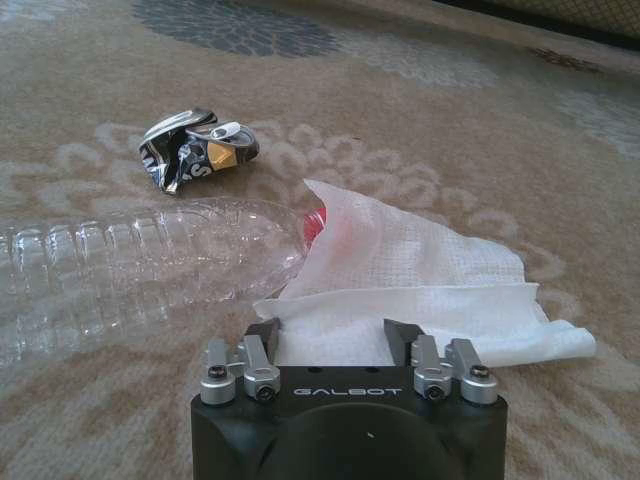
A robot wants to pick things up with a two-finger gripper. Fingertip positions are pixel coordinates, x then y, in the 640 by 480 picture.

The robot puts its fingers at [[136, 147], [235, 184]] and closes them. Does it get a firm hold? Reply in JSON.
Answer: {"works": true}

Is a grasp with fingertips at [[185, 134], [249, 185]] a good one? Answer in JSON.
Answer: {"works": true}

